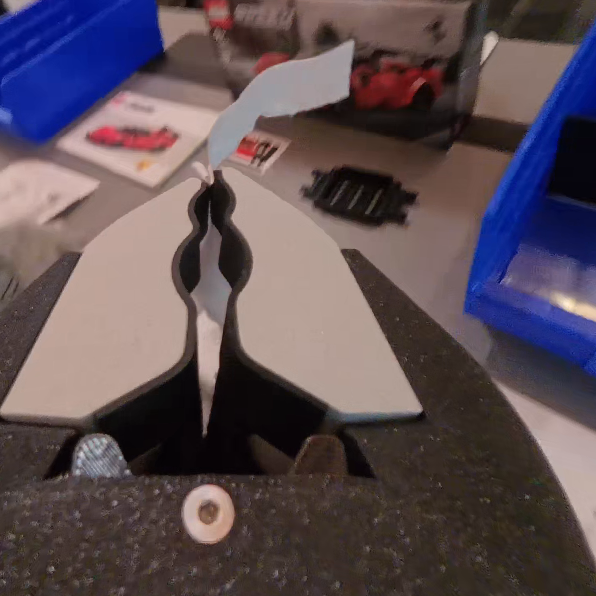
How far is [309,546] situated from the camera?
5.4 cm

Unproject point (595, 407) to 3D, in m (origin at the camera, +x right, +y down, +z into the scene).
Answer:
(0.159, 0.054, 0.300)

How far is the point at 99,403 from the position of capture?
6.5cm

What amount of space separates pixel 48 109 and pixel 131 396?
0.580 m

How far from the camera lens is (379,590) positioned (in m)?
0.053

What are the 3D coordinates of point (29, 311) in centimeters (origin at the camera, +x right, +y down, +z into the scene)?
(-5.0, 0.2, 7.5)

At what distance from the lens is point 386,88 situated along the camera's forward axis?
1.275 ft

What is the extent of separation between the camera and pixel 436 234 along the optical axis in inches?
14.66

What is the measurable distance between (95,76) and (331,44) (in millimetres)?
356

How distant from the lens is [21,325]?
0.072 meters

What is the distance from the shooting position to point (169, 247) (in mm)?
92

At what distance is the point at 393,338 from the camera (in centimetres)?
8.2

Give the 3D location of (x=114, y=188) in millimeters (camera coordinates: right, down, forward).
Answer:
(-206, -124, 443)

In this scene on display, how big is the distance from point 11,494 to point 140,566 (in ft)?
0.059

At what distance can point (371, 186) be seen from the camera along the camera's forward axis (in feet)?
1.323
